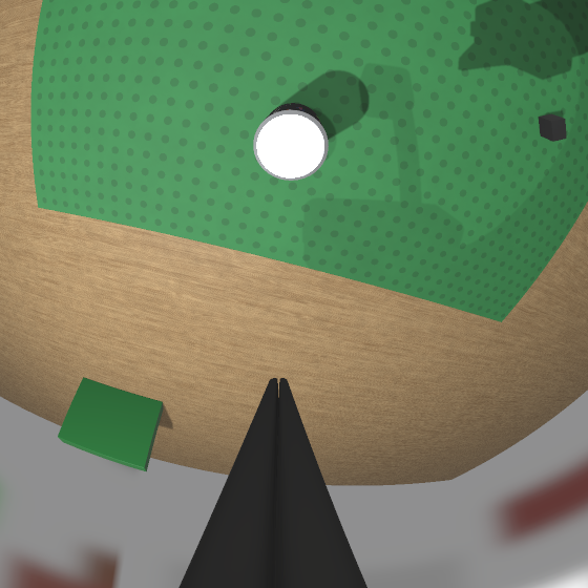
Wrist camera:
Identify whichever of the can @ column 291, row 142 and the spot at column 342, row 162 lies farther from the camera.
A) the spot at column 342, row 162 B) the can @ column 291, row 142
A) the spot at column 342, row 162
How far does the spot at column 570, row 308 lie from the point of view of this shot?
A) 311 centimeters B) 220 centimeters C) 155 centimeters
C) 155 centimeters
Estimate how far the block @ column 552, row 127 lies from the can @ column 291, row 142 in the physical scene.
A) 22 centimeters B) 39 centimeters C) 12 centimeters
B) 39 centimeters
